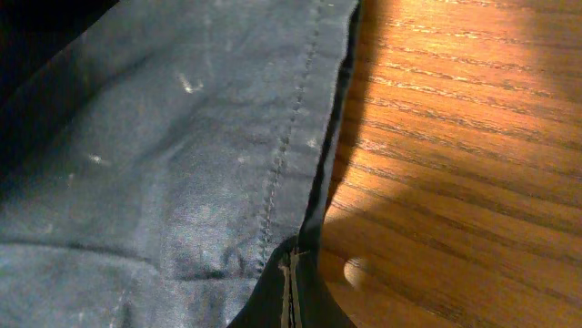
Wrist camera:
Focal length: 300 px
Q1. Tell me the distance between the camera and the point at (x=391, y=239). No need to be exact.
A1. Estimated at 9 centimeters.

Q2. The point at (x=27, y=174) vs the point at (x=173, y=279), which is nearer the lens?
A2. Closer: the point at (x=173, y=279)

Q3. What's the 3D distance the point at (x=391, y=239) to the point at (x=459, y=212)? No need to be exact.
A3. 2 centimeters or so.

